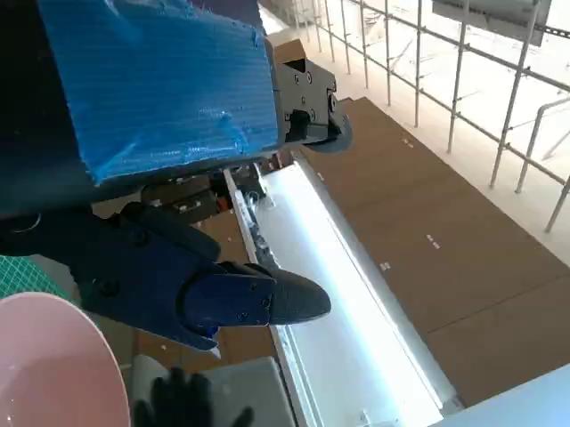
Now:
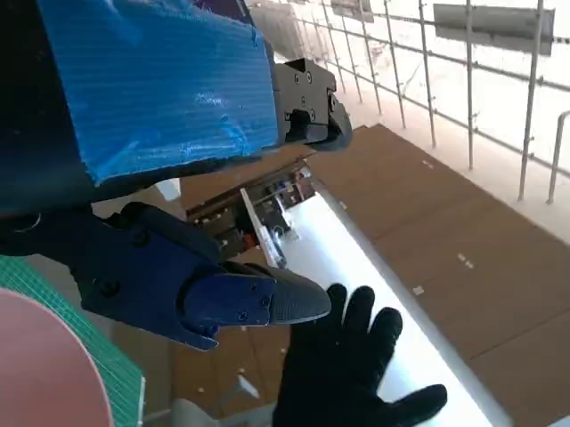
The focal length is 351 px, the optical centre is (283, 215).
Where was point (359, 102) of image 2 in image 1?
[347, 73]
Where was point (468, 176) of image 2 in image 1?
[445, 160]
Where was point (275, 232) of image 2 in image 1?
[250, 197]
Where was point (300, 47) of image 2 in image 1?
[292, 7]
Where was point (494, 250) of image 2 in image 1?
[461, 233]
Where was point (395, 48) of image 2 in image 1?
[390, 20]
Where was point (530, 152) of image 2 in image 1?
[507, 142]
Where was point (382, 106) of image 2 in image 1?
[369, 79]
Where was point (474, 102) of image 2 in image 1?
[460, 86]
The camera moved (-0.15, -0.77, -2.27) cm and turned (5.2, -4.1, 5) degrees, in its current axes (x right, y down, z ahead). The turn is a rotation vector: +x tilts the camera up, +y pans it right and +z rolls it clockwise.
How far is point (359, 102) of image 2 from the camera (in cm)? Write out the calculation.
Match in image 1: (347, 73)
Lens distortion: small
Corrected for the turn = (347, 73) rotated by (-5.2, 4.1, -5) degrees = (360, 101)
Disparity in x = 360 - 359 = 1 px, too small to triangulate
Estimated depth ≈ 441.8 cm
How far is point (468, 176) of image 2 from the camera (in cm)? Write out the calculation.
Match in image 1: (445, 160)
Lens distortion: small
Corrected for the turn = (445, 160) rotated by (-5.2, 4.1, -5) degrees = (470, 176)
Disparity in x = 470 - 468 = 2 px, too small to triangulate
Estimated depth ≈ 283.5 cm
